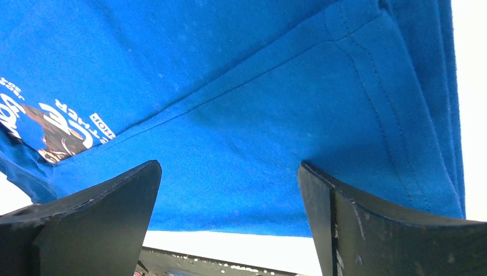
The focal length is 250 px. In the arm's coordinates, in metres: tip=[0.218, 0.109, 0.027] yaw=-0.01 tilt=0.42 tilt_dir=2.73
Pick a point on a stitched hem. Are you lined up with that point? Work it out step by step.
Stitched hem: pixel (395, 132)
Where the gripper would land: (240, 150)
Error right in the image ≈ 0.077 m
Error up in the image ≈ 0.039 m
Image right, in the arm's axes = (cos(yaw), sin(yaw)) = (cos(-0.01), sin(-0.01)) = (1.000, -0.010)
Image up, in the arm's axes = (-sin(yaw), cos(yaw)) = (0.010, 1.000)
Move = error right · image right + error up · image up = 0.077 · (1.000, -0.010) + 0.039 · (0.010, 1.000) = (0.077, 0.038) m
Target = tip + move = (0.218, 0.109) + (0.077, 0.038) = (0.295, 0.147) m
Length of the move = √(0.077² + 0.038²) = 0.086 m
Lined up (within 0.02 m)? 0.086 ≥ 0.02, so no
